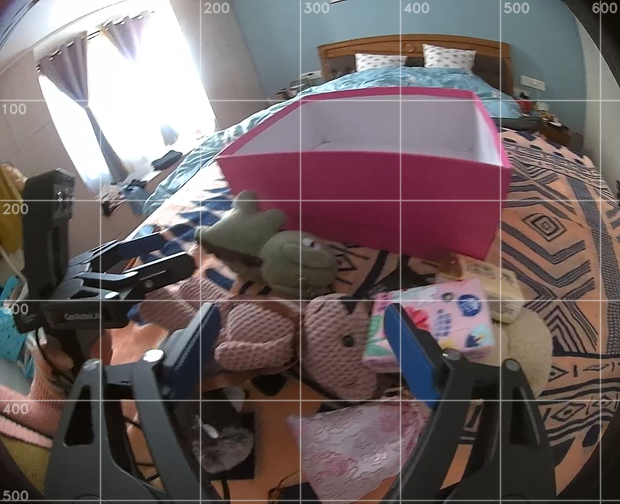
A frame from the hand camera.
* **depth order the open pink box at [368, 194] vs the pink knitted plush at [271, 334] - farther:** the open pink box
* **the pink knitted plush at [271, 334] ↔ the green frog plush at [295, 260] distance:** 0.06 metres
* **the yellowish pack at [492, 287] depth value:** 0.13 metres
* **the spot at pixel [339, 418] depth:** 0.11 metres
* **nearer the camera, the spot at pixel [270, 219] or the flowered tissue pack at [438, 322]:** the flowered tissue pack at [438, 322]
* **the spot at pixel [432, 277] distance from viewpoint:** 0.18 metres
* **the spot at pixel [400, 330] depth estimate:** 0.09 metres
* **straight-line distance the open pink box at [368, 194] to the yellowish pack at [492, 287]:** 0.12 metres
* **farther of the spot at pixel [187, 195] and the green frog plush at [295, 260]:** the spot at pixel [187, 195]
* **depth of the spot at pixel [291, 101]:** 1.34 metres
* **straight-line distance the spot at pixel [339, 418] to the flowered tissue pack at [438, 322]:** 0.08 metres
